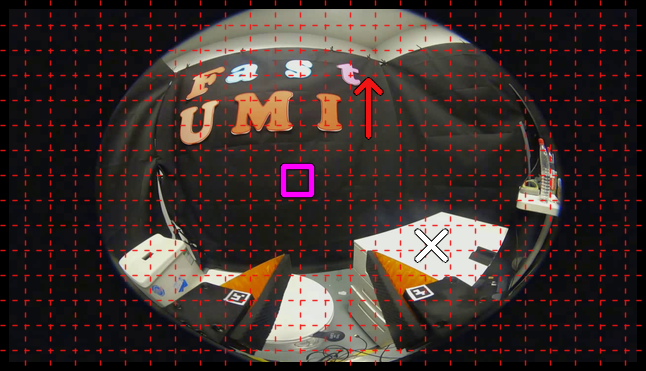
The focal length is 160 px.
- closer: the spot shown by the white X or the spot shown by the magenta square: spot shown by the white X
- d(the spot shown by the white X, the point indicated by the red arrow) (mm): 1380
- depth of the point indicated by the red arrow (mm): 984
